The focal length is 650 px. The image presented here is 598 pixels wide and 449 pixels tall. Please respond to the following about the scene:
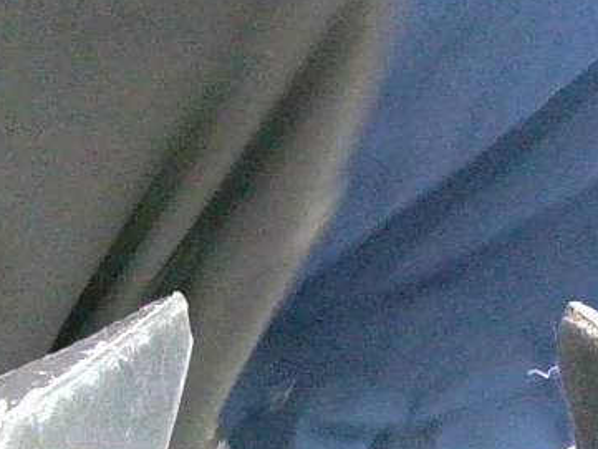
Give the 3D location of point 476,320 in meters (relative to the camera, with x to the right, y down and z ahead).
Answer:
(0.114, 0.062, 0.407)

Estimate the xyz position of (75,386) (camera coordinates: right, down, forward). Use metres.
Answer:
(-0.032, 0.024, 0.099)

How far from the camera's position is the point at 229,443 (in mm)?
500

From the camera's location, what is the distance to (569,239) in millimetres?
374

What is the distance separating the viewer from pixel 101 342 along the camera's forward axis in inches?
4.65

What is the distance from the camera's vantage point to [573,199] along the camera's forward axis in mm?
364

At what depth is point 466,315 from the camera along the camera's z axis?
1.342 ft

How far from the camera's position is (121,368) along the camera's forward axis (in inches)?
4.51

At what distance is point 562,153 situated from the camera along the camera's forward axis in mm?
355

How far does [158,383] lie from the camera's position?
13.2 cm

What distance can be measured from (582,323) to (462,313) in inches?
11.54

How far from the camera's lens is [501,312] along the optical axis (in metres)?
0.40

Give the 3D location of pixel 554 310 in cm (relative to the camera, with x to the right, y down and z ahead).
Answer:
(15.9, 5.4, 38.7)
